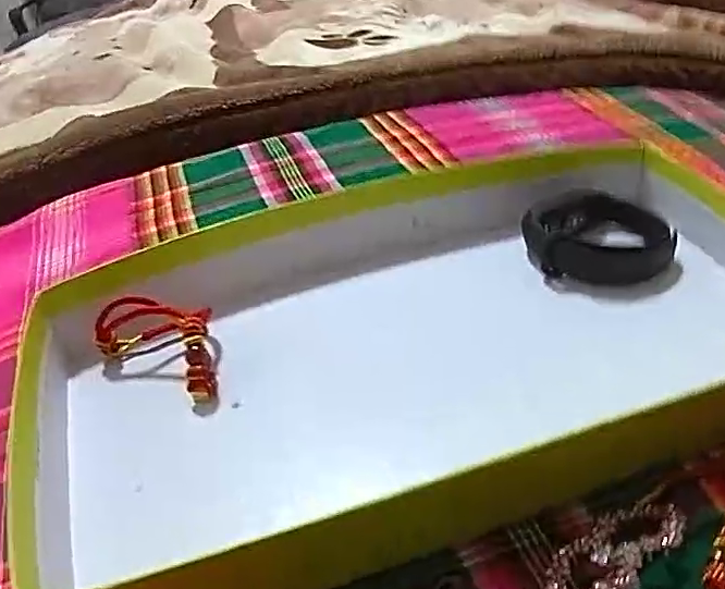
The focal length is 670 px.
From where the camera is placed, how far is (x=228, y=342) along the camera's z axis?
0.247 m

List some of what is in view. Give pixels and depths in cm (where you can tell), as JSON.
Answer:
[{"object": "brown blanket", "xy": [324, 34], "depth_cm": 98.1}, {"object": "black band", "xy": [599, 240]}, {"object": "rose-gold chain", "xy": [602, 550]}, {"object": "red cord bracelet", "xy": [151, 335]}]

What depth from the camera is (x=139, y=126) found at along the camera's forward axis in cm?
52.3

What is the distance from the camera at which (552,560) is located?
160 mm

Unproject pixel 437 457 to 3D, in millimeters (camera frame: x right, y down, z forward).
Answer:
(22, 47, 190)

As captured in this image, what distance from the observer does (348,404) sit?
0.213 meters

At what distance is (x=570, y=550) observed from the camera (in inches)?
6.16

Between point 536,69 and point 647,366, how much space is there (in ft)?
1.407

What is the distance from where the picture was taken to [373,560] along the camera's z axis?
0.156 meters

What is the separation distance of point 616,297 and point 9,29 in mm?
2521

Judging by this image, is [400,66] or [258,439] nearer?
[258,439]

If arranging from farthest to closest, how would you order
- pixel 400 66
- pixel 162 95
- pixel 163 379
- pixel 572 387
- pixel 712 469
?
pixel 162 95 → pixel 400 66 → pixel 163 379 → pixel 572 387 → pixel 712 469

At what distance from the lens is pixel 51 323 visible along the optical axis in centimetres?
24.5

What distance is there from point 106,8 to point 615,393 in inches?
77.94

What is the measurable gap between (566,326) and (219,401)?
12.5 cm

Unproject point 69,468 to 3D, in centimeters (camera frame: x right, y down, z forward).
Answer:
(-9.9, 5.2, 20.4)

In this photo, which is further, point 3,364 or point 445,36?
point 445,36

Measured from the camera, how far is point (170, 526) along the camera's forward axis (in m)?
0.180
